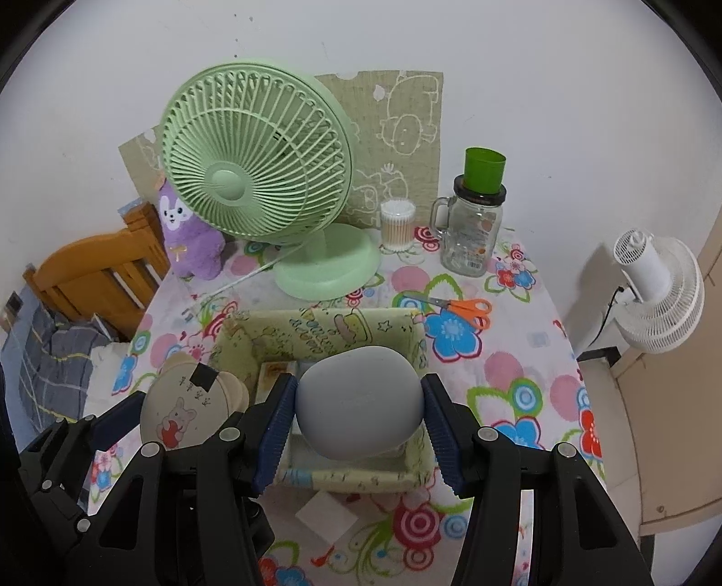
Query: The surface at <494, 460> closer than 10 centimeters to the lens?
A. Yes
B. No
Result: A
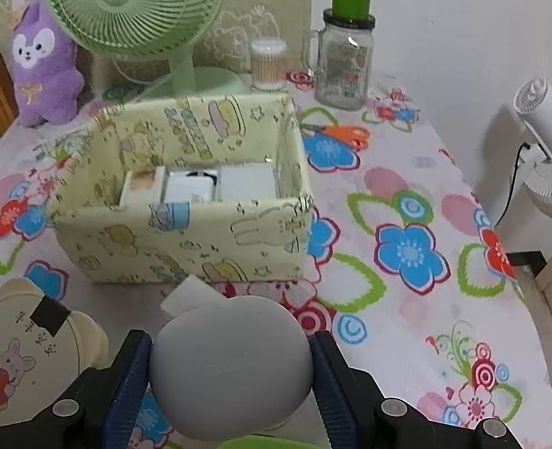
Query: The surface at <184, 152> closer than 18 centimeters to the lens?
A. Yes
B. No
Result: B
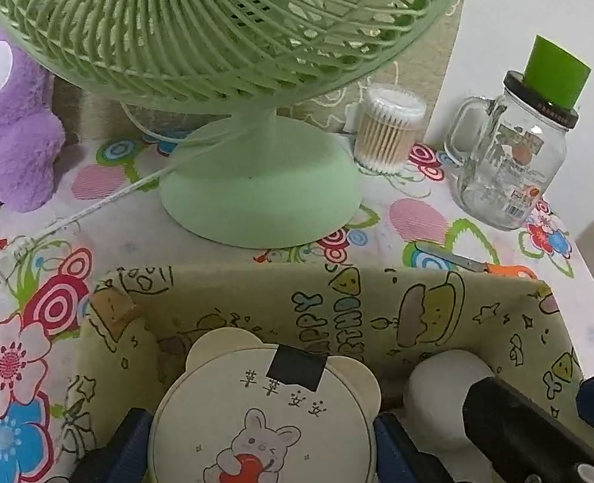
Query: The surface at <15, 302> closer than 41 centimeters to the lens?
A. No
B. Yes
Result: B
